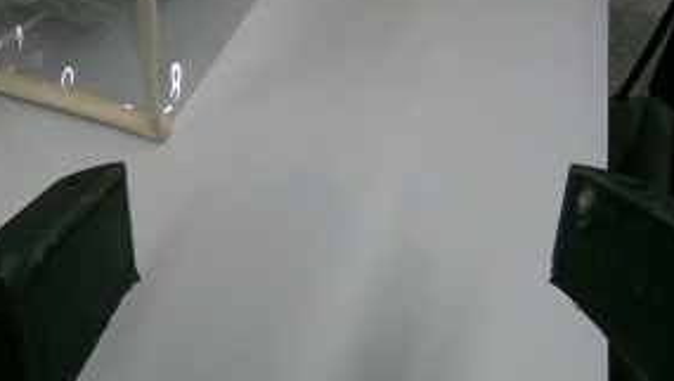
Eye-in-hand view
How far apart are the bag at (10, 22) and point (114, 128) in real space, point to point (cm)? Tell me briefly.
Roughly 11.0 centimetres in a straight line.

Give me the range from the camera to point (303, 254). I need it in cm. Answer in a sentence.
That's 21.6 centimetres.

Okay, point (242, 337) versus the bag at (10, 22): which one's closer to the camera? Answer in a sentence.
Point (242, 337) is nearer.

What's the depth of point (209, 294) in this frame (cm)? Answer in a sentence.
Its depth is about 20.3 centimetres.

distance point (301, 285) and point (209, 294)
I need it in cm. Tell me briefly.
Looks like 3.7 centimetres.

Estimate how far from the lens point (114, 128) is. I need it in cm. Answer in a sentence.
Its depth is about 24.2 centimetres.

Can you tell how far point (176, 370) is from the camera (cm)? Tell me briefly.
Roughly 18.6 centimetres.

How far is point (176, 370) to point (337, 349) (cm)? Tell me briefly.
Looks like 5.9 centimetres.

